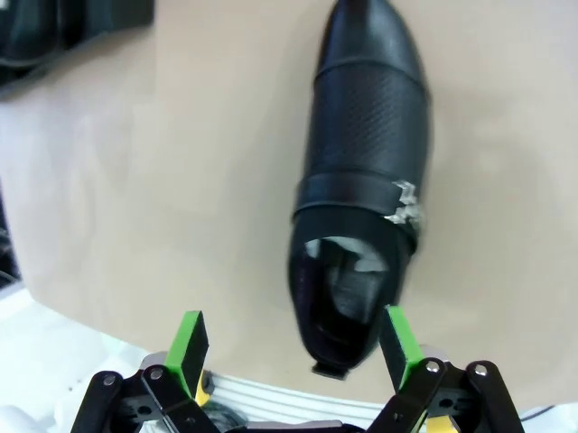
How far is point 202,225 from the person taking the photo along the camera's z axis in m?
0.322

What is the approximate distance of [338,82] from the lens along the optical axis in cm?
19.6

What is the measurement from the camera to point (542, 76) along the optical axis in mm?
182

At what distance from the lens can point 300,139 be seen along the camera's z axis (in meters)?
0.265

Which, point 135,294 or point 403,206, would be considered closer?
point 403,206

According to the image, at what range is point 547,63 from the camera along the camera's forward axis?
0.579 ft

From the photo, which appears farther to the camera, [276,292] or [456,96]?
[276,292]

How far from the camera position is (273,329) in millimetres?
330

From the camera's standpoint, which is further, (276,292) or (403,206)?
(276,292)

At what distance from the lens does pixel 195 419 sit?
73 mm

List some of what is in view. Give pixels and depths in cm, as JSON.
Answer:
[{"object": "loose shoe", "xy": [360, 189], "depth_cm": 18.0}]

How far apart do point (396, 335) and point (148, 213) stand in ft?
1.014

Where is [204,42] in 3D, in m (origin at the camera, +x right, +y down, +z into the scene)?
(-0.078, -0.167, 0.266)

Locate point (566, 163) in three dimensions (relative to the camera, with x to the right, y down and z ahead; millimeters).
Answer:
(224, -48, 194)

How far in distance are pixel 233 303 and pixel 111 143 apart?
9.07 inches

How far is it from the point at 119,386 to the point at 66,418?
22.57 inches

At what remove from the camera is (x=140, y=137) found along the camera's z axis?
319 millimetres

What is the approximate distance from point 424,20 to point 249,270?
27.3 centimetres
